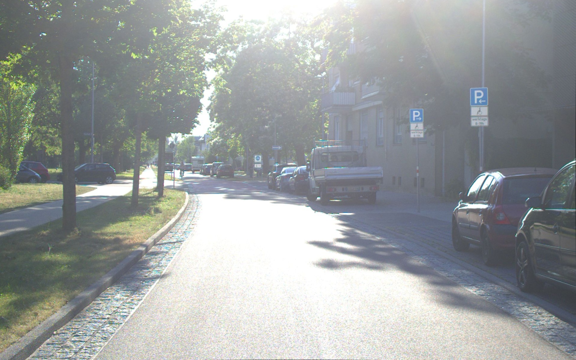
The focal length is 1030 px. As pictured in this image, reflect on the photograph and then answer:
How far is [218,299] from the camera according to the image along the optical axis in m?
12.2

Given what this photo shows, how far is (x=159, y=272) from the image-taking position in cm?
1527

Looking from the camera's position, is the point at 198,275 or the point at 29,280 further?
the point at 198,275

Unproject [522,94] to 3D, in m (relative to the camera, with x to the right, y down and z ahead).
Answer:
(8.91, -3.06, 38.80)

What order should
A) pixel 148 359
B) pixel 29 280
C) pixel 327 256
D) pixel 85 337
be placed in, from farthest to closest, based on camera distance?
pixel 327 256 > pixel 29 280 > pixel 85 337 > pixel 148 359

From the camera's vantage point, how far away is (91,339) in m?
9.90

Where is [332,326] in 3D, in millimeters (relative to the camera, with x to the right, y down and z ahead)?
(465, 1484, 10226)

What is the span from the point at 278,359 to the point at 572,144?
94.4 feet

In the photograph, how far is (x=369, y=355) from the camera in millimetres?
8807

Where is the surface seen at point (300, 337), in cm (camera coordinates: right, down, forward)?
(13, 149, 955)

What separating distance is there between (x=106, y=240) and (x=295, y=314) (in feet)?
28.1

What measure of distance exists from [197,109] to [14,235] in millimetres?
19787

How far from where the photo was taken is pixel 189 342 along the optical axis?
9.61 meters

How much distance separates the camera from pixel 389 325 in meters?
10.3

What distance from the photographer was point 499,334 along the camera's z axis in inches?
395

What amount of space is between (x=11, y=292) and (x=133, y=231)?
9.91 metres

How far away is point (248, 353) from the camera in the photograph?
8962mm

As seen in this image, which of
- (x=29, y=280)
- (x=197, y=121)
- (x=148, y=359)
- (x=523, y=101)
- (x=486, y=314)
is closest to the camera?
(x=148, y=359)

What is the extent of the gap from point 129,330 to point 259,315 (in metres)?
1.49

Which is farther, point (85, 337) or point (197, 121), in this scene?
point (197, 121)

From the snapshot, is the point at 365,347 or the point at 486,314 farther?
the point at 486,314

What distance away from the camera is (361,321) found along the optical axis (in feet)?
34.6

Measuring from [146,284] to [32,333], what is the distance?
4.22 metres
